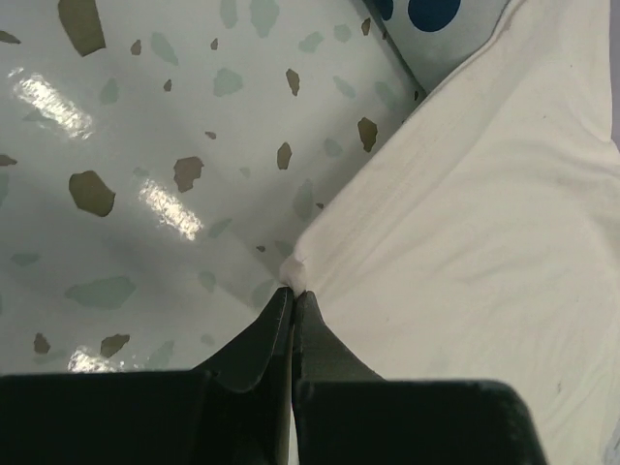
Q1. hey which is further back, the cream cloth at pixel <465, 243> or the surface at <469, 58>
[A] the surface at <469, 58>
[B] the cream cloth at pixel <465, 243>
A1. B

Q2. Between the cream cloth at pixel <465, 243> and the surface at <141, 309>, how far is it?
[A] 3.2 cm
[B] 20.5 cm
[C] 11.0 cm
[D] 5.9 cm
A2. B

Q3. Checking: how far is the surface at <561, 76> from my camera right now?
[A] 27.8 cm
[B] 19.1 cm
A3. A

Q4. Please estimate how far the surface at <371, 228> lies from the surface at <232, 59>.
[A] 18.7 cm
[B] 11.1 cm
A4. B

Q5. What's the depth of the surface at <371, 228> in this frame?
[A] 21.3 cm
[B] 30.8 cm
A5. A

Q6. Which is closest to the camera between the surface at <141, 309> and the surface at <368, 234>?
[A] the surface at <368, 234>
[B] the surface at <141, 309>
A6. B

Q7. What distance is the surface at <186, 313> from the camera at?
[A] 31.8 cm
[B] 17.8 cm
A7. B

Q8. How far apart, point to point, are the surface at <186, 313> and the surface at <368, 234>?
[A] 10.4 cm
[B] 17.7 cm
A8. A

